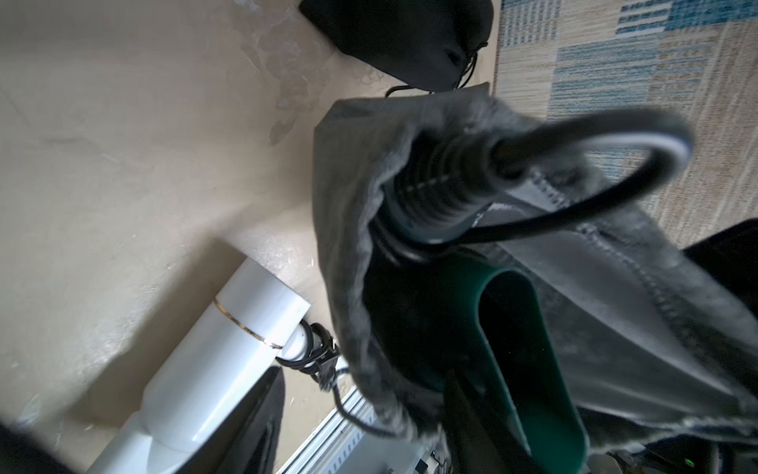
(1) For the next grasp on the grey drawstring pouch, shift left or shift right? Return JSON.
Solution: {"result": "right"}
(2) Which vertical adjustment, up or down in the camera picture, aims the jaws straight at the grey drawstring pouch? Return JSON.
Solution: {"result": "up"}
